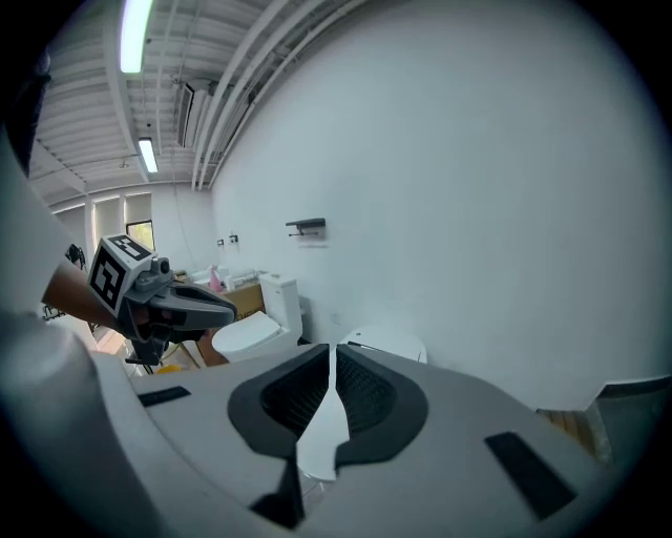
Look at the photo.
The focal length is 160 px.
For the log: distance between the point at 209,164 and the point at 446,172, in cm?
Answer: 379.0 cm
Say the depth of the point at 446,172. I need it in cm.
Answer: 48.3 cm
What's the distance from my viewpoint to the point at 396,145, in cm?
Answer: 57.7 cm
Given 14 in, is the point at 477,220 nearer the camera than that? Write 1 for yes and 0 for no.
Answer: 0
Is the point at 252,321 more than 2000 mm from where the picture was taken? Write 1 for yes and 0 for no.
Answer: 0
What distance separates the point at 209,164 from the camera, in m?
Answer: 2.285 m
